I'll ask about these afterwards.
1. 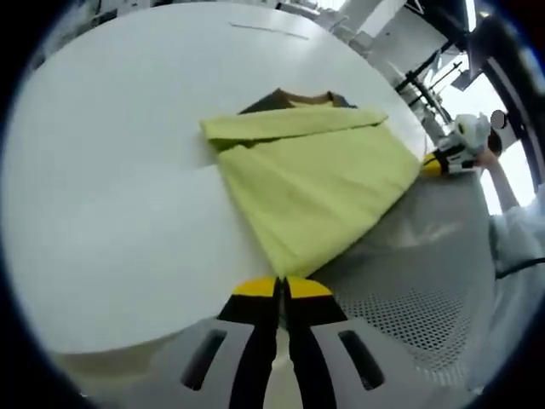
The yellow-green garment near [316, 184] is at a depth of 18.2 centimeters.
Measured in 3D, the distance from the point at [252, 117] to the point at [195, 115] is 6.5 centimeters.
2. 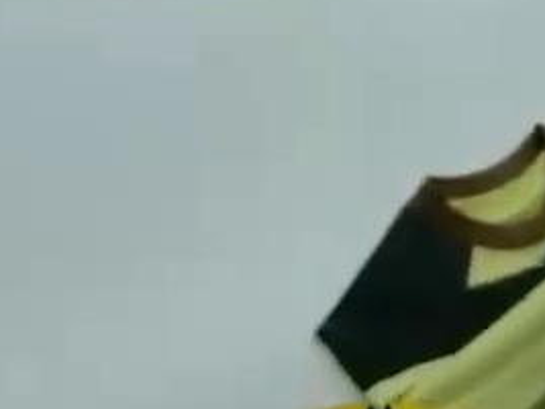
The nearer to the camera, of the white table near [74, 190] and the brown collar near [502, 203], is the brown collar.
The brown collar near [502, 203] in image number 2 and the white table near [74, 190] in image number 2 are 30.2 centimeters apart.
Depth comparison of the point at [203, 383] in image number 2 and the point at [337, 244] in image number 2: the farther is the point at [337, 244] in image number 2.
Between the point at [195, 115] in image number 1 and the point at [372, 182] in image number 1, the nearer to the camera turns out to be the point at [195, 115] in image number 1.
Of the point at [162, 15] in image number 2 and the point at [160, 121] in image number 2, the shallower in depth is the point at [160, 121] in image number 2.
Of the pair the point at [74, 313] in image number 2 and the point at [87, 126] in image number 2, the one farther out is the point at [87, 126] in image number 2.
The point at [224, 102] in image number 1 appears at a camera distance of 18.9 centimeters.
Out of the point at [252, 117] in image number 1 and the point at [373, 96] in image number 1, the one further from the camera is the point at [373, 96] in image number 1.
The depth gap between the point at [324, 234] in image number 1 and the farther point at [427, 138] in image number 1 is 38.5 centimeters.
